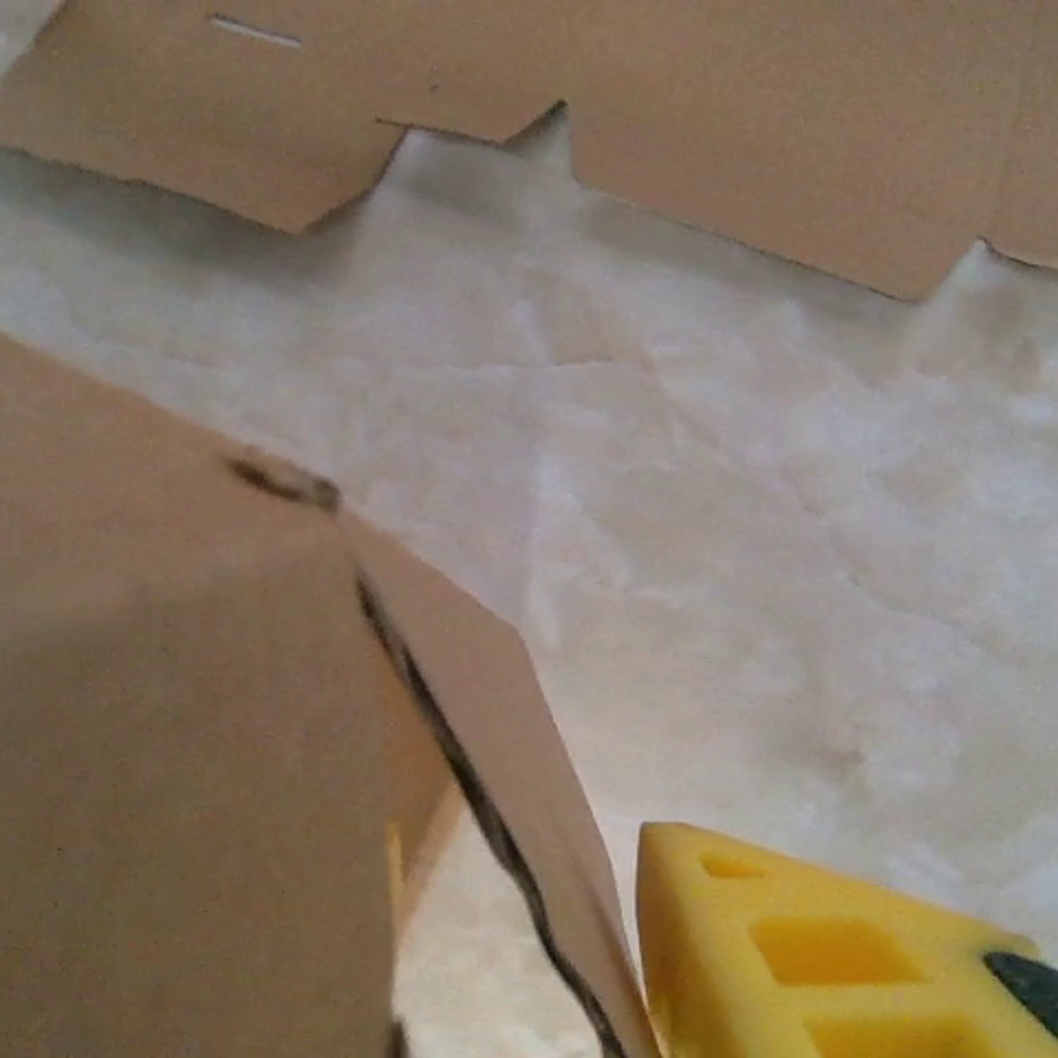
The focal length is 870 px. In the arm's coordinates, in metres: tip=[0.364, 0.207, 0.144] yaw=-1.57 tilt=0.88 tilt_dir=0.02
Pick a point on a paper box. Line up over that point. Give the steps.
Paper box: at (871, 137)
Spot straight below the gripper: (524, 903)
Gap right in the picture ≈ 0.125 m
Gap up in the picture ≈ 0.250 m
Picture right, in the arm's axes = (cos(yaw), sin(yaw)) = (cos(-1.57), sin(-1.57)) = (0.001, -1.000)
Picture up, in the arm's axes = (-sin(yaw), cos(yaw)) = (1.000, 0.001)
Move = gap right * picture right + gap up * picture up = 0.125 * (0.001, -1.000) + 0.250 * (1.000, 0.001) = (0.250, -0.125) m
Goal = tip + move = (0.364, 0.207) + (0.250, -0.125) = (0.614, 0.082) m
Length of the move = sqrt(0.250^2 + (-0.125)^2) = 0.280 m
Lined up to begin with (within 0.02 m)? 0.280 >= 0.02, so no
